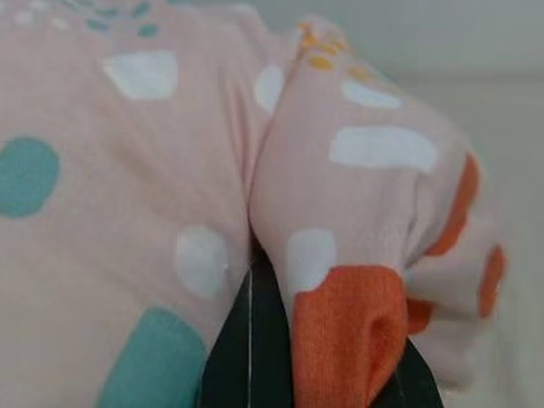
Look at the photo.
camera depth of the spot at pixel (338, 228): 8 cm.
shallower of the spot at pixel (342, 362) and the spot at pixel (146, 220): The spot at pixel (342, 362).
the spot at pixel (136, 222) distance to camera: 9 cm.
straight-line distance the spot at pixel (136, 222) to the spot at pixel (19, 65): 4 cm.
